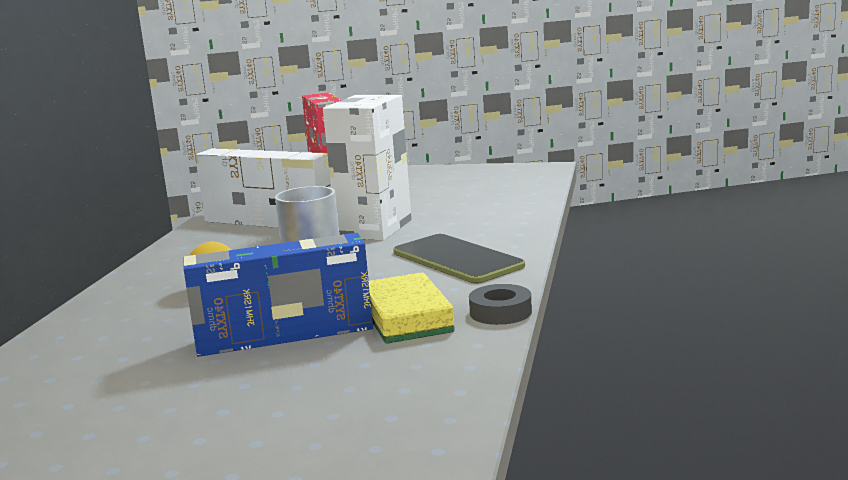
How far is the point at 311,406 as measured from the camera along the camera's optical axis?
80.2cm

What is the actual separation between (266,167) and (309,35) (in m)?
2.816

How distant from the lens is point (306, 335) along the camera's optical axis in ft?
3.065

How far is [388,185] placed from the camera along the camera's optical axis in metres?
1.225

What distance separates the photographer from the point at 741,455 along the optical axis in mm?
2325

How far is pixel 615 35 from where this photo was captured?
4258 mm

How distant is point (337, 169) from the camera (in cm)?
121.4

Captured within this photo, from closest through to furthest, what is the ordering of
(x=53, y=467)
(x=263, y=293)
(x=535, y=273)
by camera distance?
(x=53, y=467), (x=263, y=293), (x=535, y=273)

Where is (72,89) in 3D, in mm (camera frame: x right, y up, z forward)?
(-521, 223, 1441)

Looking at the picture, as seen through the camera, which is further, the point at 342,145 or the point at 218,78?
the point at 218,78

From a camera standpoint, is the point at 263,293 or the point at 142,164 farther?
the point at 142,164

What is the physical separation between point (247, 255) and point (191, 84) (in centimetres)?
320.0

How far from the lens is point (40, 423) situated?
0.808 m

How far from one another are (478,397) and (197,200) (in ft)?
11.322

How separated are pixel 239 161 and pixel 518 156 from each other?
3106 millimetres

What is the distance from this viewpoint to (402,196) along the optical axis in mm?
1266

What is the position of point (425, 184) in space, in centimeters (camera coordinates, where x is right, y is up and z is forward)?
(0.2, 8.4, 147.6)

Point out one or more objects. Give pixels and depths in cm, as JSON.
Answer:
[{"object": "phone", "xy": [459, 258], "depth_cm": 110.9}]
